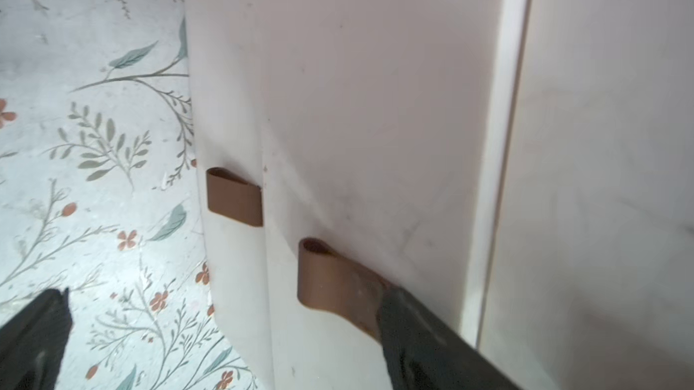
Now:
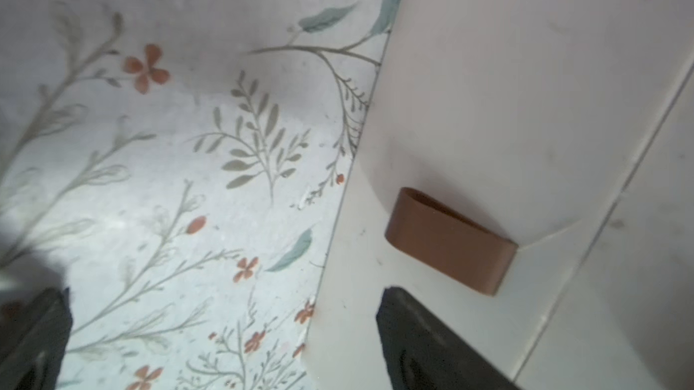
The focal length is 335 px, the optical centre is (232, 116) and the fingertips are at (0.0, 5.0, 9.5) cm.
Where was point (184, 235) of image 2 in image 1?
[61, 217]
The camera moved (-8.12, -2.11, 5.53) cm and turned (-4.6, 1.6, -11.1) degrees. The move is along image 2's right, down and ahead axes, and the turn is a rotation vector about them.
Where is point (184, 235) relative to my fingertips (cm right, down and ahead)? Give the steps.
In image 1: (61, 217)
Lens distortion: small
Without the rotation = (61, 217) rotated by (4.6, -1.6, 11.1) degrees = (38, 154)
Parallax in x = 38 − 184 = -146 px
Pixels from centre = 38 − 232 = -194 px
Depth = (focal length × move right − pixels from centre × move ahead) / parallax = (335 × (-8.12) − (-194) × 5.53) / (-146) = (-2720.2 − (-1072.82)) / (-146) = -1647.38 / (-146) = 11.3 cm
Right of the camera ≈ -1.6 cm
Down from the camera ≈ 3.8 cm
From the fingertips = (right, down, depth) − fingertips = (-1.6, 3.8, 11.3) − (0.0, 5.0, 9.5) = (-1.6, -1.2, 1.8) cm
If I closed now, would that point be between the fingertips? no
